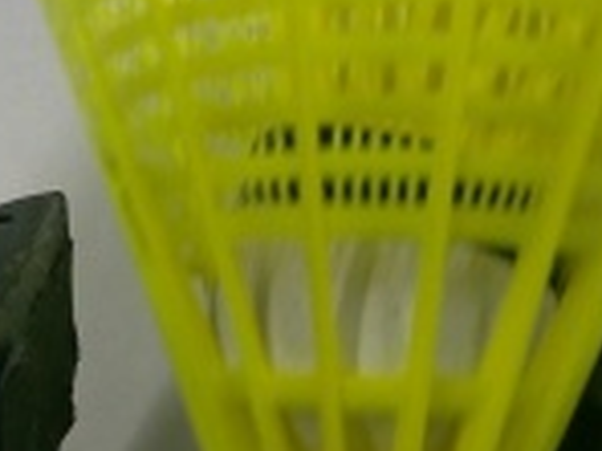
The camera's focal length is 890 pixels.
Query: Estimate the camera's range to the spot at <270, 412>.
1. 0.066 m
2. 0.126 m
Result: 1. 0.066 m
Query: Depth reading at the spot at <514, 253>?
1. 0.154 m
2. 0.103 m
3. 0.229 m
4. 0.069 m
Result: 4. 0.069 m
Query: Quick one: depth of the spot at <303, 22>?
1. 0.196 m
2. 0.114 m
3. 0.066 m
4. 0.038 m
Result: 3. 0.066 m
